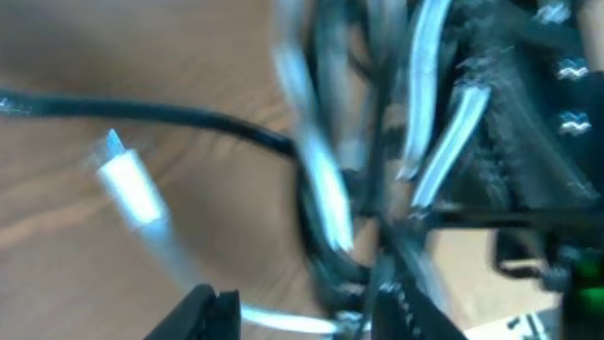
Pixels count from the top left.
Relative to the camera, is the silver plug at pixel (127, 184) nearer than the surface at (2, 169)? no
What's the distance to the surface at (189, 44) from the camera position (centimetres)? 61.0 cm
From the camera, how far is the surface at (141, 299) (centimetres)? 41.7 cm
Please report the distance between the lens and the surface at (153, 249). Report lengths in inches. 17.5 in
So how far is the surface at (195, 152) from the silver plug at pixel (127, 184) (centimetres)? 10.3 cm
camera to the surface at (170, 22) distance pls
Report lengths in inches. 23.6 in
